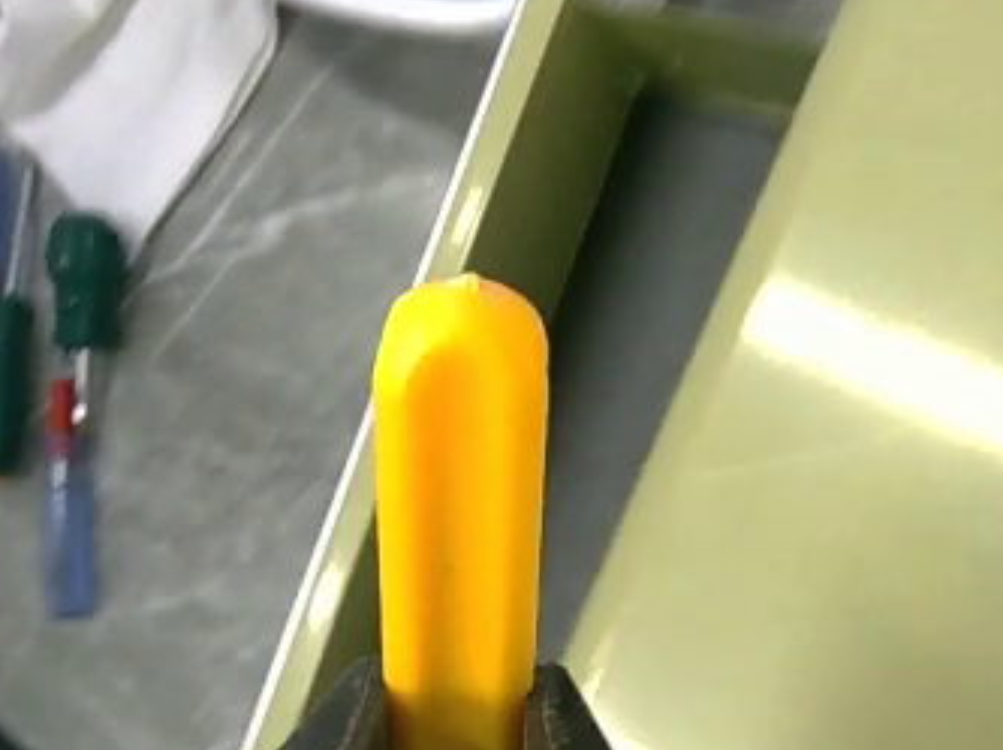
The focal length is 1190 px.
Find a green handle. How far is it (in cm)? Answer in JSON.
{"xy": [88, 263], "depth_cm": 51.2}
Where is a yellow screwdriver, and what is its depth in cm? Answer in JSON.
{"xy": [462, 350], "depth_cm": 10.6}
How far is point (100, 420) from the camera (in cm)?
53.9
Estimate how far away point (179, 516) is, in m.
0.518
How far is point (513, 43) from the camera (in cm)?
32.0
